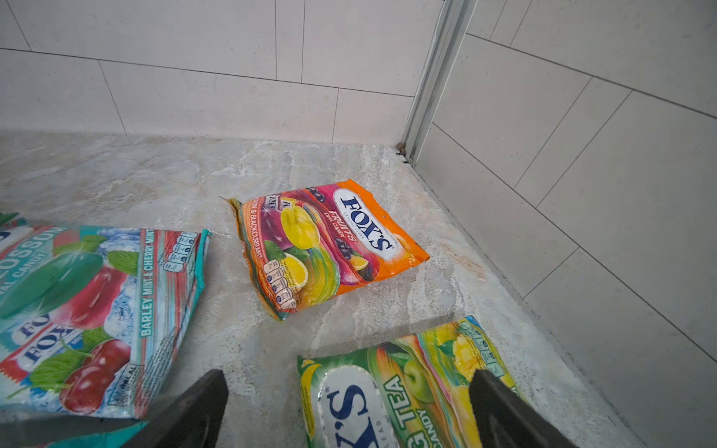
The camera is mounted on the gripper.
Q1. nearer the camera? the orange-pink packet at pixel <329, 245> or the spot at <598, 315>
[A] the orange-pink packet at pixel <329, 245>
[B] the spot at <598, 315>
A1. A

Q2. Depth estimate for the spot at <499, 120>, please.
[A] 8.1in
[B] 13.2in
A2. B

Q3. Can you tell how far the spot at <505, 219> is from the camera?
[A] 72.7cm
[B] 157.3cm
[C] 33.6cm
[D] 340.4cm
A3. C

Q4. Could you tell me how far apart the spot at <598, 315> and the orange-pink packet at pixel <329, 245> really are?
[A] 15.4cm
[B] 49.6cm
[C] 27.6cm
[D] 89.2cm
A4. C

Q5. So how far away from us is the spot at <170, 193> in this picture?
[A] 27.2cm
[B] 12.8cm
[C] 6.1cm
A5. A

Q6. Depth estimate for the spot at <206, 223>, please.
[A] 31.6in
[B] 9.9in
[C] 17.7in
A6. B

